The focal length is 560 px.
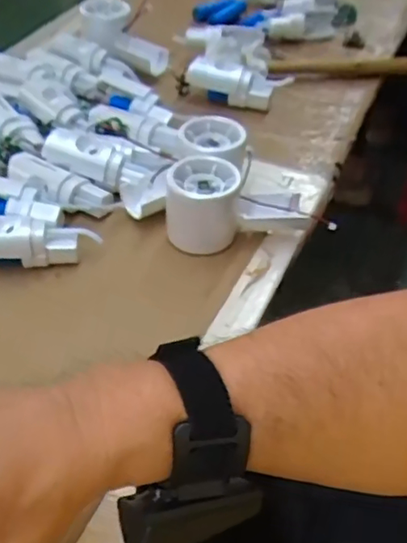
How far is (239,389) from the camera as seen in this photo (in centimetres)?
24.5

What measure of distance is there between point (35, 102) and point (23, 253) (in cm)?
20.4

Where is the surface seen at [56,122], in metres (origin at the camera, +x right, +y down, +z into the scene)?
(-0.140, -0.140, 0.547)

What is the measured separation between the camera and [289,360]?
251 mm

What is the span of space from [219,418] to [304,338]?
55 mm

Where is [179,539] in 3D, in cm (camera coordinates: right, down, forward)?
(-1.1, 12.8, 25.8)

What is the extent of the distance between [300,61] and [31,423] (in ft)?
2.049

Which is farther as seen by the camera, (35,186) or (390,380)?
(35,186)

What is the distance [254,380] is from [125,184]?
29.0 centimetres

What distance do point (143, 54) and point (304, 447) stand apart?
21.35 inches

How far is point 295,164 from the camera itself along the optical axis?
57.9 centimetres

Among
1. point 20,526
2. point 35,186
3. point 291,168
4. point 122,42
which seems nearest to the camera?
point 20,526

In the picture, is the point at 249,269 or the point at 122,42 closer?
the point at 249,269

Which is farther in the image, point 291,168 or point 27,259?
point 291,168

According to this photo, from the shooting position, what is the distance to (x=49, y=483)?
206 millimetres

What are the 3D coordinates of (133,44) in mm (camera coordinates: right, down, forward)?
(-81, -256, 674)

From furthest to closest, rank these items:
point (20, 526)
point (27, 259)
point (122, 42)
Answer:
point (122, 42) → point (27, 259) → point (20, 526)

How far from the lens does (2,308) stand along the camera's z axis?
411mm

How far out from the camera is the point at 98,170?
1.630 ft

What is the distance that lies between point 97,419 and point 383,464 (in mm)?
137

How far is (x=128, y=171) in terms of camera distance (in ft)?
1.656

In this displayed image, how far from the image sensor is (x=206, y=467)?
0.773 ft

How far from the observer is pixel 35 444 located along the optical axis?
0.207m
